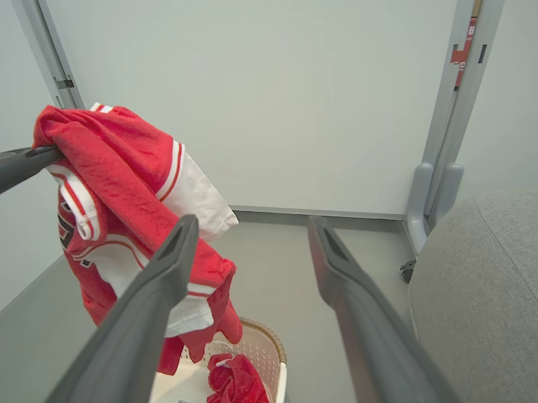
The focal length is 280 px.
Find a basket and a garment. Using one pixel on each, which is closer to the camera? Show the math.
Basket: at (182, 388), depth ≈ 51.2 cm
Garment: at (234, 379), depth ≈ 44.2 cm
Depths: 44.2 < 51.2
Closer to the camera: garment
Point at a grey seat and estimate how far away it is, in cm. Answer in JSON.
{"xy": [505, 283], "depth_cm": 27.2}
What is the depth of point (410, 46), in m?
0.556
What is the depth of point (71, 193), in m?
0.176
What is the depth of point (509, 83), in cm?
53.8
